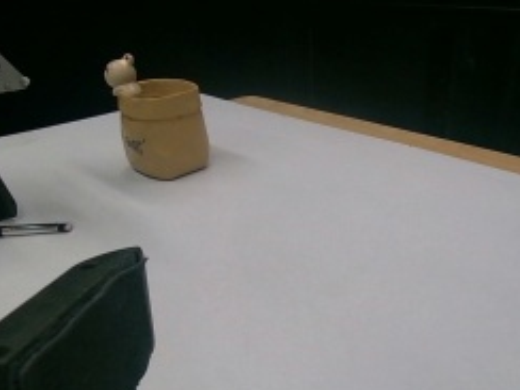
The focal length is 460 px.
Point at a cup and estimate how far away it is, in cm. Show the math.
Pixel: (163, 124)
Edges: (122, 136), (203, 120)
Span in the image = √((203 - 122)² + (136 - 120)²) = 83 px
Actual span ≈ 7.5 cm
Depth = focal length × actual span / span in the image = 460 × 7.5 / 83 = 41.6 cm
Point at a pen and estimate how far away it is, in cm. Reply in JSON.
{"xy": [1, 231], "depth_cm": 34.5}
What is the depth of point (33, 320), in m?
0.065
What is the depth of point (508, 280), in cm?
28.9
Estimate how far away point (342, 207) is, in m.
0.376
